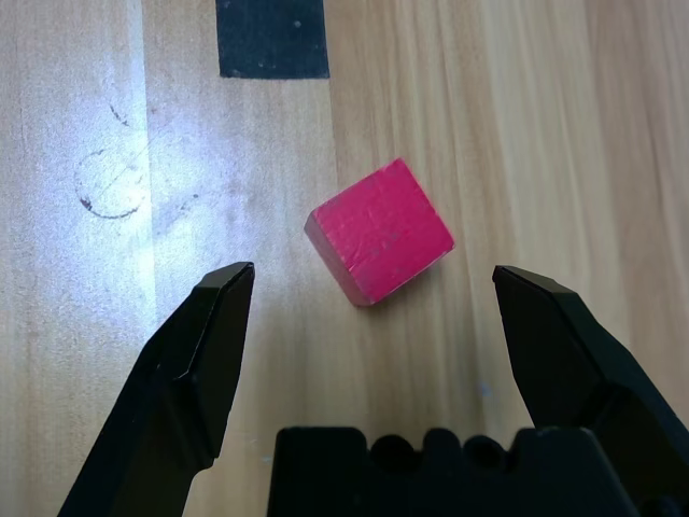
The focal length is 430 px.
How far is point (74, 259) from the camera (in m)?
0.168
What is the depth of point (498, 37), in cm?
20.6
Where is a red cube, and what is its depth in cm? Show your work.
Position in the image: (379, 232)
Edge pixels: (348, 188), (409, 281)
Span in the image = √((409 - 348)² + (281 - 188)²) = 111 px
Physical span ≈ 4.0 cm
Depth = focal length × physical span / span in the image = 430 × 4.0 / 111 = 15.5 cm
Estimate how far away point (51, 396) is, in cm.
16.0
